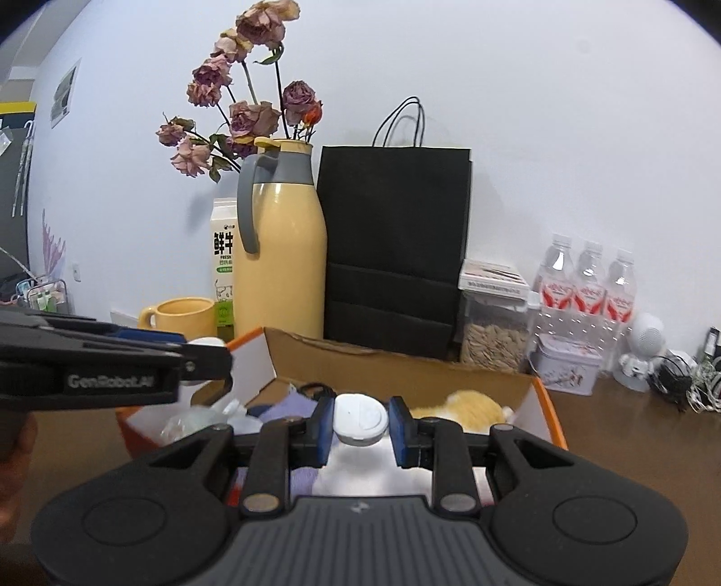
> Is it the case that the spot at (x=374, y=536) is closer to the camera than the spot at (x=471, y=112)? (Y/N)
Y
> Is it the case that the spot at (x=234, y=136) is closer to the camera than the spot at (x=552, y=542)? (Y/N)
N
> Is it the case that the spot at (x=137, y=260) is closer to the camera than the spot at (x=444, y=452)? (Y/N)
N
